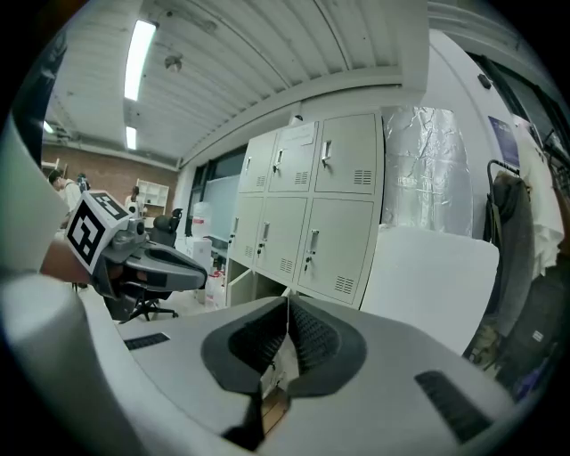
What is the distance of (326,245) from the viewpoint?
0.57 meters

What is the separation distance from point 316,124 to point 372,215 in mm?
587

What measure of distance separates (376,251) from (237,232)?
844 mm

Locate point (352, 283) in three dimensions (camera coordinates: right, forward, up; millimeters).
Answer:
(265, 498, -228)

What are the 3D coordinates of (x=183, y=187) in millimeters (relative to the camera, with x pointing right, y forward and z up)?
(-3185, 3465, 1247)

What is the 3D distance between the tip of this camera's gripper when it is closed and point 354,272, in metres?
0.50

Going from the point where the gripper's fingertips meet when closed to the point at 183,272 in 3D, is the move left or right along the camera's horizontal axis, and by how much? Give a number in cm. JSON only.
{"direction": "left", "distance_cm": 13.2}

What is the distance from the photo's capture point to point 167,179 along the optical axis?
3714 millimetres

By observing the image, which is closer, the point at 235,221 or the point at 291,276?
the point at 291,276

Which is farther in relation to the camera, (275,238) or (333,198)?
(275,238)

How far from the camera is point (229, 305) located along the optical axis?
1.885 feet

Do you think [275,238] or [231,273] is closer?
[275,238]

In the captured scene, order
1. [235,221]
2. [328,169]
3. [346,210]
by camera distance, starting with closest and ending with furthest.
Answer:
[346,210] < [328,169] < [235,221]

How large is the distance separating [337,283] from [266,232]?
46.3 cm

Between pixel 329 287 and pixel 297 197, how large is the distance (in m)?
0.46

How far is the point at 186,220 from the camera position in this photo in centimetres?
366.5

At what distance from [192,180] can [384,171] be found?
4.84m

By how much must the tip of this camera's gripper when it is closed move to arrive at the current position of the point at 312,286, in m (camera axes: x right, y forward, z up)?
(0.122, 0.487, -0.219)

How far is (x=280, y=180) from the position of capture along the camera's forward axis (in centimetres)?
75.2

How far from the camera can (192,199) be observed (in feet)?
12.03

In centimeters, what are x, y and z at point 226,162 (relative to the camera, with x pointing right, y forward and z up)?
(-139.2, 276.2, 150.0)

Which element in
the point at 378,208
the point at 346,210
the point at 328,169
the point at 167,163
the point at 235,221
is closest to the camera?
the point at 378,208

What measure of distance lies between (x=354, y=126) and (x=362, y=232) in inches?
20.64

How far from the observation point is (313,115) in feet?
3.95

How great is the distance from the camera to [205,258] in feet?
5.91

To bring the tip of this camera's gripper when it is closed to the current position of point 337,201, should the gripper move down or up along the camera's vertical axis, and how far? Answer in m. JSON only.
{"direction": "up", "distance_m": 0.168}

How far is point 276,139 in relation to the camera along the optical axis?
80.3 cm
